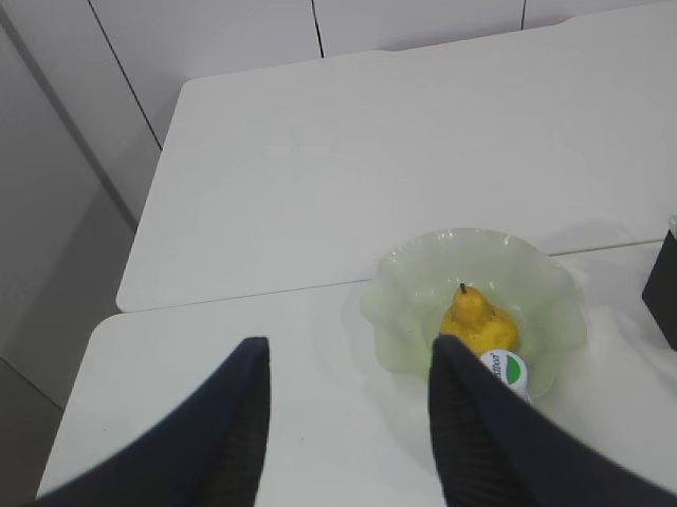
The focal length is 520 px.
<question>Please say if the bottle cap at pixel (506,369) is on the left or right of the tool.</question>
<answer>Should be right.</answer>
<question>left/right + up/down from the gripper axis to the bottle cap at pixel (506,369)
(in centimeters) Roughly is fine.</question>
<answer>Move 10 centimeters to the right and 13 centimeters down.</answer>
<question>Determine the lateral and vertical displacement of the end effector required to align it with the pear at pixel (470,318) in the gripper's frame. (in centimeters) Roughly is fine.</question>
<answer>To center the pear at pixel (470,318) on the tool axis, the gripper moves 12 centimeters to the right and 18 centimeters down.</answer>
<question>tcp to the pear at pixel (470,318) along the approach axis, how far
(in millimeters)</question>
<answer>333 millimeters in the pointing direction.</answer>
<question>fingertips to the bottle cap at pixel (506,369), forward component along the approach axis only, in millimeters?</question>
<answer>184 millimeters forward.</answer>
